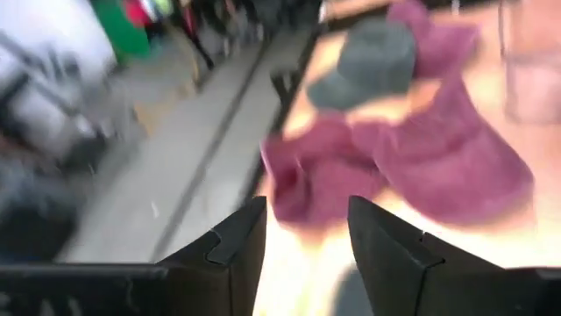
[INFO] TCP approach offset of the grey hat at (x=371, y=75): 41.9 centimeters
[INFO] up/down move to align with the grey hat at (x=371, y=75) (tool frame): 2.7 centimeters up
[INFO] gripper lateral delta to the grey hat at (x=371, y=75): 14.2 centimeters to the right
